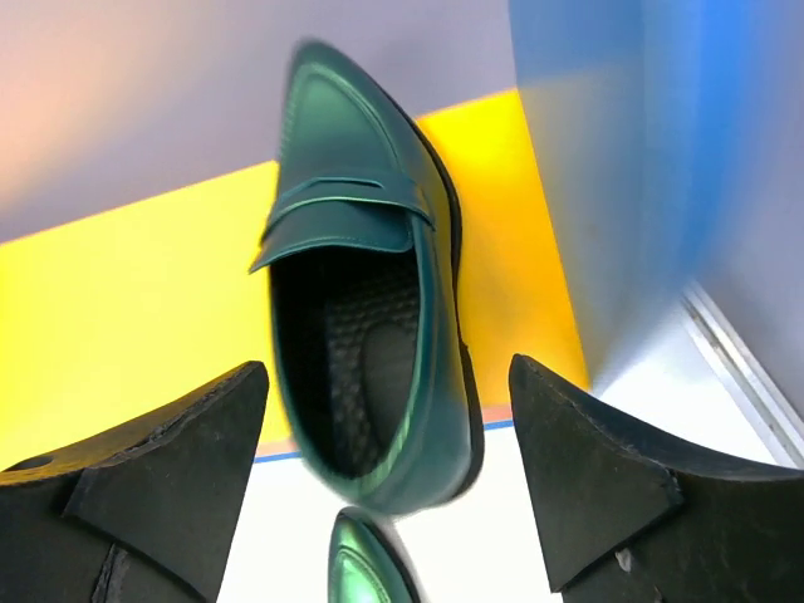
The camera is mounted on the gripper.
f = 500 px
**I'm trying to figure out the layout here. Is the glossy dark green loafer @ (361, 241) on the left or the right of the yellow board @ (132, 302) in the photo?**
Right.

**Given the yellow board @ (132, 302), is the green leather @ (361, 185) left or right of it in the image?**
Right.

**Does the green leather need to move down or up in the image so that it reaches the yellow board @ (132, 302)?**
Down.

